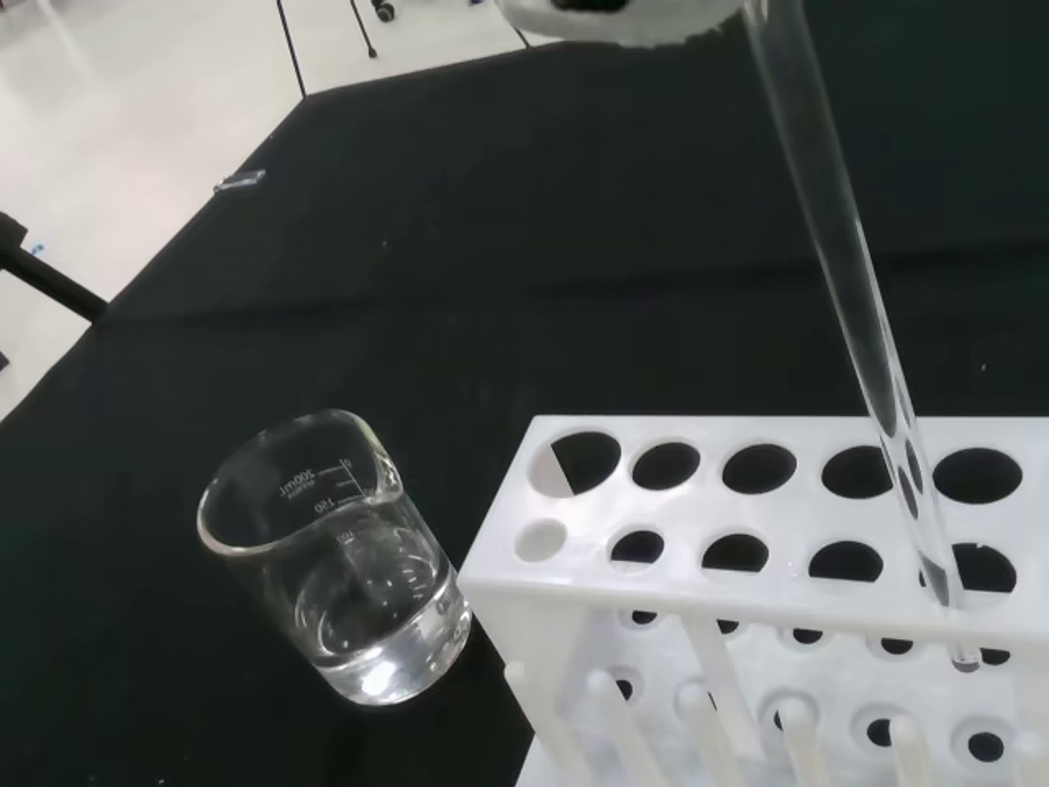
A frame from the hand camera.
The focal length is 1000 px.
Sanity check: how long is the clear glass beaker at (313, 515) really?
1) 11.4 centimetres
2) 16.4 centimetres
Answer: 1)
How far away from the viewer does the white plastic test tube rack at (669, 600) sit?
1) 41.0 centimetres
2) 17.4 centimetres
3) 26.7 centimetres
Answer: 3)
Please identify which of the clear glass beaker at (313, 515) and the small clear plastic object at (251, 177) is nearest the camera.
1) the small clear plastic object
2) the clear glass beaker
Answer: 2)
